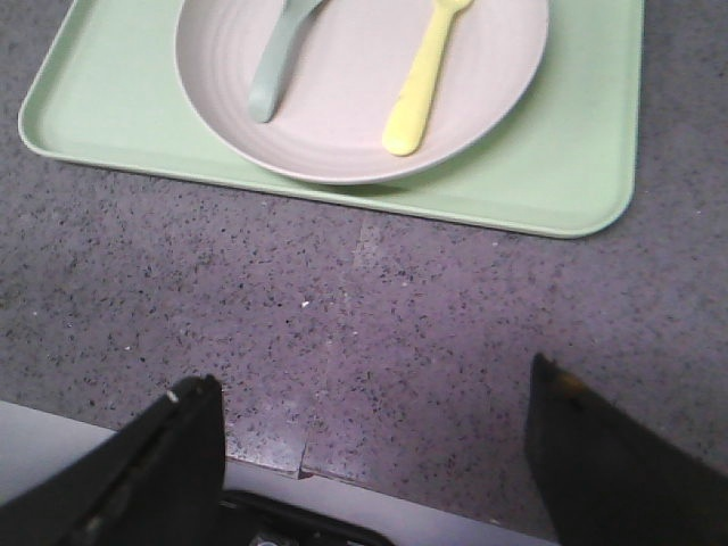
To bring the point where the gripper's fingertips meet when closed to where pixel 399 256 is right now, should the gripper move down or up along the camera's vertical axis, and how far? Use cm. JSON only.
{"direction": "up", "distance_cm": 3.4}

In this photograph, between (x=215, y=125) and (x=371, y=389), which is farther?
(x=215, y=125)

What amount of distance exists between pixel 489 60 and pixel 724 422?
23.4cm

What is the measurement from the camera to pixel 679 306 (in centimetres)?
28.3

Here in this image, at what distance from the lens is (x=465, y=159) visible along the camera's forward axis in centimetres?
32.6

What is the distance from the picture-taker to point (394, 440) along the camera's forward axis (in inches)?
11.01

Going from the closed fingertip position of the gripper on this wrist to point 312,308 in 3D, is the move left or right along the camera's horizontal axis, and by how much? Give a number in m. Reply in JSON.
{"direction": "left", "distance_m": 0.030}

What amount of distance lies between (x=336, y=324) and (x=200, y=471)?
201 millimetres

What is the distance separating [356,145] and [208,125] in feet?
0.283

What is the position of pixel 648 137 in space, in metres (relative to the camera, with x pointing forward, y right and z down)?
(0.318, 0.162, -0.069)

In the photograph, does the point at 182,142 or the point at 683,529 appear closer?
the point at 683,529

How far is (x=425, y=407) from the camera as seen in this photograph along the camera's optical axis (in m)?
0.283

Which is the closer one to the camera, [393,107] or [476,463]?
[476,463]

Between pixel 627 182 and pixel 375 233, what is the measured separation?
13.6cm

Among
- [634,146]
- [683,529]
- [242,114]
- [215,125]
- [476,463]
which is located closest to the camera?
[683,529]

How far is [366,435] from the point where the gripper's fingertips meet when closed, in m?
0.175

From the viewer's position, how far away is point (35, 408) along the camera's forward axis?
0.309m

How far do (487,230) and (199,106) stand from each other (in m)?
0.182

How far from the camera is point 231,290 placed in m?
0.319

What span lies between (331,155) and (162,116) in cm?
11.9

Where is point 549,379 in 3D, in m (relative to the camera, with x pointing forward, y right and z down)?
(0.105, 0.035, 0.022)

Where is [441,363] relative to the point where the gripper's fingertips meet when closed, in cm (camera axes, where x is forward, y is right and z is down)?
(17.3, 3.9, 2.2)

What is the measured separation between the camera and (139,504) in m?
0.080

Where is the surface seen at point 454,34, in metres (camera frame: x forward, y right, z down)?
(0.358, 0.060, -0.143)

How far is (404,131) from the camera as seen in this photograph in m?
0.326

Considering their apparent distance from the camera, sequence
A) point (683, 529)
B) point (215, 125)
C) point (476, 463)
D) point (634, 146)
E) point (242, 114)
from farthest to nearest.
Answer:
point (242, 114) > point (215, 125) > point (634, 146) > point (476, 463) > point (683, 529)

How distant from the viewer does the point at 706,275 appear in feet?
0.941
